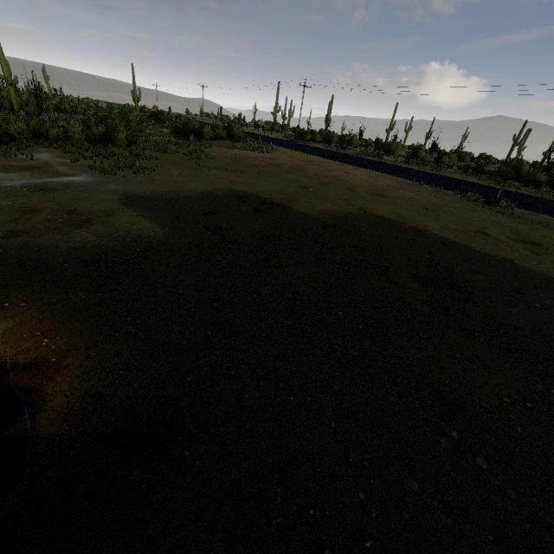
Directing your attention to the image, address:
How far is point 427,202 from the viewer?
15.1m

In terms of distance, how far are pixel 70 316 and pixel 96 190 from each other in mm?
7998

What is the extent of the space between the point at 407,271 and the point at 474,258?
126 inches

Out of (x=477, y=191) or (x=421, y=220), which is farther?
(x=477, y=191)

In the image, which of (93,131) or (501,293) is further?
(93,131)

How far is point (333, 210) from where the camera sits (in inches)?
464

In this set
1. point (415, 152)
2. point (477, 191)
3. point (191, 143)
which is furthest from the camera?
point (415, 152)

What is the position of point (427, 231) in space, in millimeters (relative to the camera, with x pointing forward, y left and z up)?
(10703, -5803, 1756)

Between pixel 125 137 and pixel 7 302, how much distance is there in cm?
1948

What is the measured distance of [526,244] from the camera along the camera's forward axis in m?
10.8

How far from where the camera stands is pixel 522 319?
5918 millimetres

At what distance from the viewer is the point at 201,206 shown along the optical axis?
34.0 feet

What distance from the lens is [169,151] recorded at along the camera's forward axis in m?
20.2

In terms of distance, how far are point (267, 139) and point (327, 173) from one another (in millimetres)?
23767

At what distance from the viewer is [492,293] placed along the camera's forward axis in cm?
686

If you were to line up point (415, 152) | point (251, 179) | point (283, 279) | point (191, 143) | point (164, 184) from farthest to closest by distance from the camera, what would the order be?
point (415, 152), point (191, 143), point (251, 179), point (164, 184), point (283, 279)

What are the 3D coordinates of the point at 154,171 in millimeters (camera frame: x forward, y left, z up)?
(14961, 6616, 5680)

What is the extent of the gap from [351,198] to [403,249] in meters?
6.32

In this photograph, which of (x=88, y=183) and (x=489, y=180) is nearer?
(x=88, y=183)

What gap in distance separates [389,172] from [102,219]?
22095mm

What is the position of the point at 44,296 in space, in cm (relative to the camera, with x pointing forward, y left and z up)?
(475, 399, -33)

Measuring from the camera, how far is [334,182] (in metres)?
17.6

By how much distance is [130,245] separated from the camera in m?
6.80
